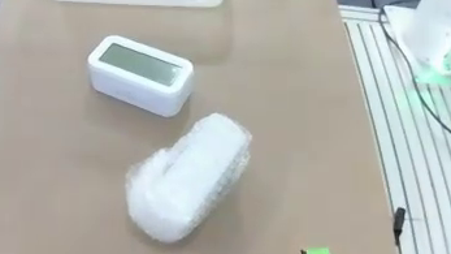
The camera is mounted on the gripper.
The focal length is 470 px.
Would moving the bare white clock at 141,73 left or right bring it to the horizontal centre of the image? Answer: right
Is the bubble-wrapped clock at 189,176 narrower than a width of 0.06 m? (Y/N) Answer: N
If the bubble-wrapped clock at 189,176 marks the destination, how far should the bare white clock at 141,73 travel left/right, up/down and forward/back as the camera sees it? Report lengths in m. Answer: right 0.056 m; down 0.122 m; back 0.130 m
